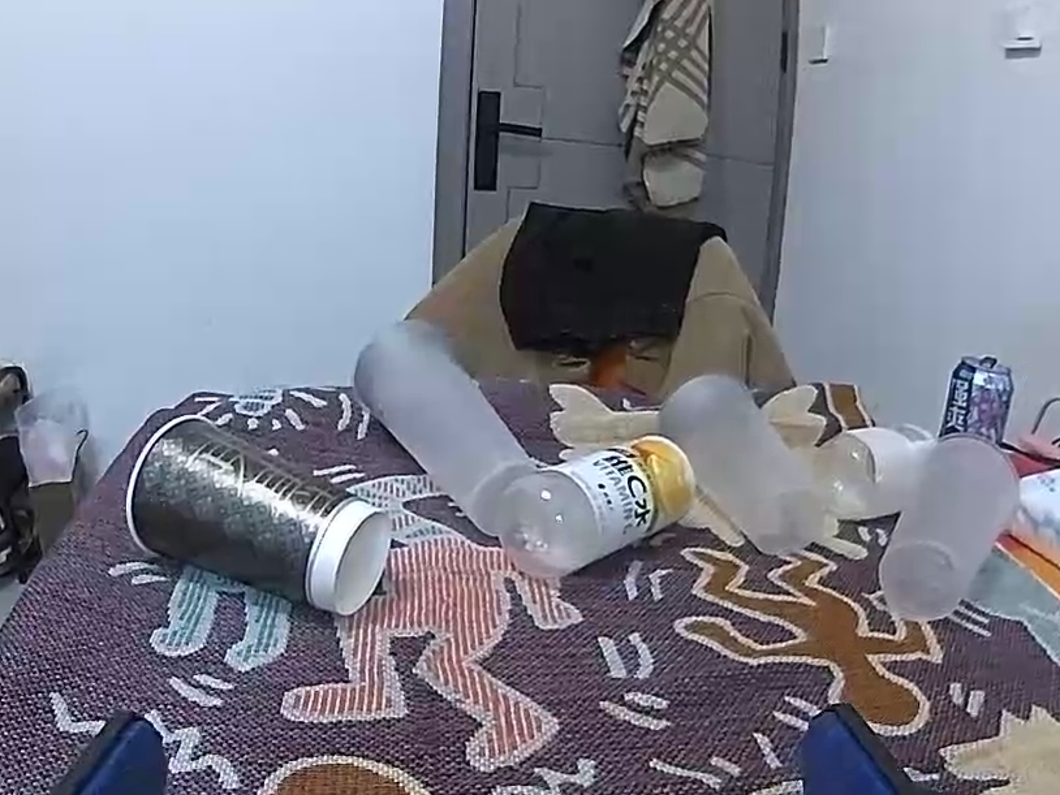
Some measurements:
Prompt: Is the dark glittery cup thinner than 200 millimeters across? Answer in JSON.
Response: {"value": true}

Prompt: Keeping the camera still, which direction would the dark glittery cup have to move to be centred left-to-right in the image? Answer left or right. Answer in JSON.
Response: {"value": "right"}

